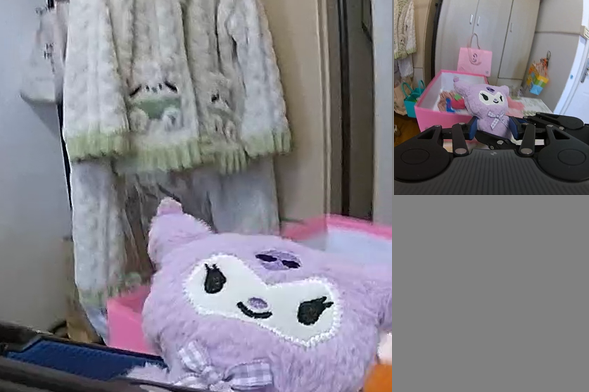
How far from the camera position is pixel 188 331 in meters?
0.141

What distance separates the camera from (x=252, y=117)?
125.3 centimetres

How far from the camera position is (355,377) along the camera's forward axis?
133 millimetres

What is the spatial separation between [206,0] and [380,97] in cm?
45.3

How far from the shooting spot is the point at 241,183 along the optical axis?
1377 millimetres

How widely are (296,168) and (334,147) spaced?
0.119 m

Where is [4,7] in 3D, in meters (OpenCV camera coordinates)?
(-0.583, -0.604, 1.481)

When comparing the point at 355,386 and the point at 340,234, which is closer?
the point at 355,386

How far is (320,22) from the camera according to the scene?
4.151 feet

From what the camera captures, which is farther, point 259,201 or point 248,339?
point 259,201

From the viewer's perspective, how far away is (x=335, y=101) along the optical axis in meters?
1.316

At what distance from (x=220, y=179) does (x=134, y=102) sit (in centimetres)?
39.0

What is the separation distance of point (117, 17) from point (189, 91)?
231 mm

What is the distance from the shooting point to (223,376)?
0.131 metres

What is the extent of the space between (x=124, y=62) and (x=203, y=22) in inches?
9.45

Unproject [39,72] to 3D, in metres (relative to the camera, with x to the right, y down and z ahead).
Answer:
(-0.474, -0.392, 1.533)

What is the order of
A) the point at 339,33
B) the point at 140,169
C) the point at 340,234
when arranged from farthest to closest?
the point at 339,33
the point at 140,169
the point at 340,234

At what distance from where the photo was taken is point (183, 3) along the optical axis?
115.1cm

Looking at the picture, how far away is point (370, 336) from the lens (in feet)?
0.457

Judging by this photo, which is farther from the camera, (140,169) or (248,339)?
(140,169)

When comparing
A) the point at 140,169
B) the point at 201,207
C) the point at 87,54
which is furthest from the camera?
the point at 201,207

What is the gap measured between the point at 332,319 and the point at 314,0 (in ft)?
4.170

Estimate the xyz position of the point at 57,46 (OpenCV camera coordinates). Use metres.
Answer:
(-0.387, -0.436, 1.420)
